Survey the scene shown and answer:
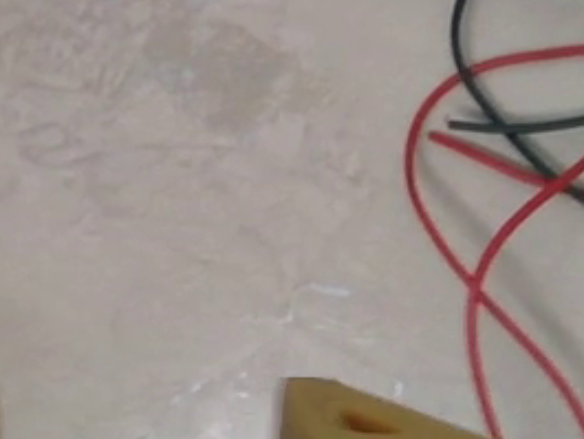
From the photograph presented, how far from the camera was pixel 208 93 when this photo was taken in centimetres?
35.1

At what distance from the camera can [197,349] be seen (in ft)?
1.126

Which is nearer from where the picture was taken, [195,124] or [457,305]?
[457,305]

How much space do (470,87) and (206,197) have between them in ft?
0.359

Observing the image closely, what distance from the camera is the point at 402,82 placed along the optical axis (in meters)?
0.317

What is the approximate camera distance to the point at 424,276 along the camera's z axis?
0.309m

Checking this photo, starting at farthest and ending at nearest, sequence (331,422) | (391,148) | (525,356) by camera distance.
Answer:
1. (391,148)
2. (525,356)
3. (331,422)

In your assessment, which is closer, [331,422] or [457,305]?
[331,422]

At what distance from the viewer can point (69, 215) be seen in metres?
0.376

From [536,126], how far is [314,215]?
83 mm

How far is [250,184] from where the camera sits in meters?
0.340

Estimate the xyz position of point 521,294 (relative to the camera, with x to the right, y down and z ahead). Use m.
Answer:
(0.071, 0.022, 0.295)

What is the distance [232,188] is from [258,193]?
0.038ft

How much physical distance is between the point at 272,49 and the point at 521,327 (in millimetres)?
134

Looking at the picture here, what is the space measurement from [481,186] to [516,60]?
0.142 feet

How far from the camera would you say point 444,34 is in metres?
0.312

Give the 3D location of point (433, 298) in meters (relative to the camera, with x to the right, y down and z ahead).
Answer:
(0.045, 0.025, 0.306)

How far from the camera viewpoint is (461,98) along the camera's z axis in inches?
12.12

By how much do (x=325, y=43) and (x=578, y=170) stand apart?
0.104 m

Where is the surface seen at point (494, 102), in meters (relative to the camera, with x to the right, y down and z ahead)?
(0.067, -0.040, 0.303)

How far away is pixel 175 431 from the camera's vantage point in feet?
1.128

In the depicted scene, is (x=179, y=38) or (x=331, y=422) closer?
(x=331, y=422)

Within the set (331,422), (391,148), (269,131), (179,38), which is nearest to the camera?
(331,422)
